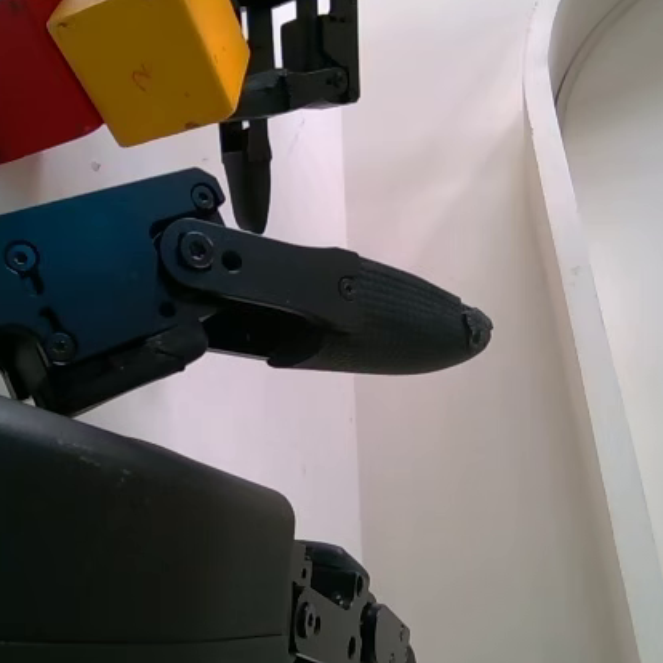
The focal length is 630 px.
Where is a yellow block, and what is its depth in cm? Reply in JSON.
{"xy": [144, 28], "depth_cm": 19.4}
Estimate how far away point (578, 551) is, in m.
0.646
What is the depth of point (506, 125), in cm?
93.3
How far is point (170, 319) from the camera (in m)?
0.092
